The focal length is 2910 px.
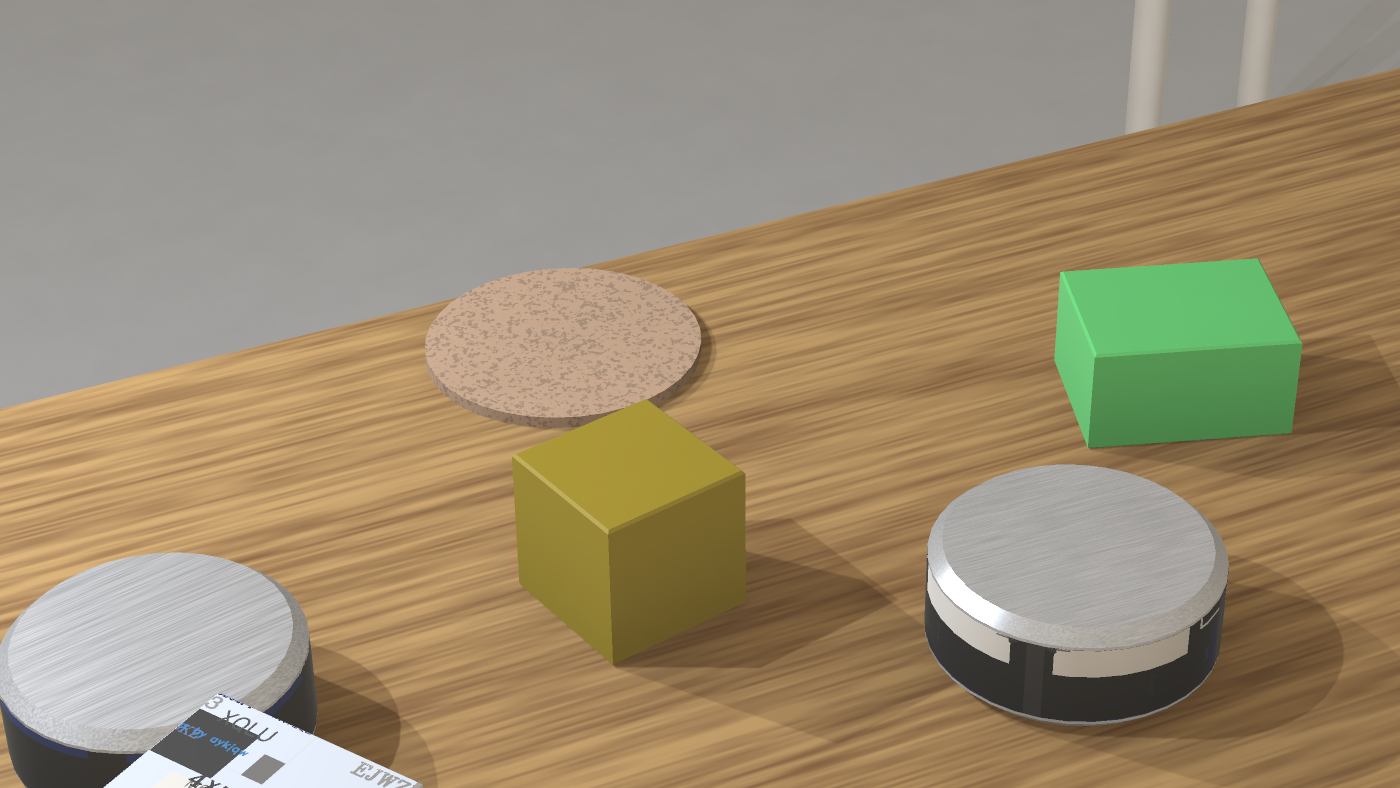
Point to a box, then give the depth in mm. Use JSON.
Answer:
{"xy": [1176, 353], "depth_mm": 905}

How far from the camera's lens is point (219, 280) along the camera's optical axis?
2.523 meters

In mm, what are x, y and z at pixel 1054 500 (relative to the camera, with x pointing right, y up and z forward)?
(102, -31, 840)

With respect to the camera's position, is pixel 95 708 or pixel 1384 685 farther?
pixel 1384 685

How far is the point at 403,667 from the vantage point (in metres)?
0.836

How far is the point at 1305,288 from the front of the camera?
1001 millimetres

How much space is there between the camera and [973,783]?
79.1 centimetres

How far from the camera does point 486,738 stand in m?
0.809

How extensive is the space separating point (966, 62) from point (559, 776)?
2.115 metres

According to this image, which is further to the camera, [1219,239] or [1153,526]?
[1219,239]

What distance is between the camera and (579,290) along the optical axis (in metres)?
0.998

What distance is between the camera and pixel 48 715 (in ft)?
2.515

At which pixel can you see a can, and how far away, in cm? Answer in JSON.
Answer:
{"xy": [146, 662], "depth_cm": 78.4}

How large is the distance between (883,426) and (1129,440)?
0.257 ft

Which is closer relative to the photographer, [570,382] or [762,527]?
[762,527]

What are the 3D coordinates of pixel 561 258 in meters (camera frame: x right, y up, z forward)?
(-0.121, 0.119, 2.547)

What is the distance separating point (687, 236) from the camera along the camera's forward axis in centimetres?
257.5

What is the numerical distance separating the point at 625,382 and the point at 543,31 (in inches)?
78.70

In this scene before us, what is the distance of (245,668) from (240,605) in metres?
0.028
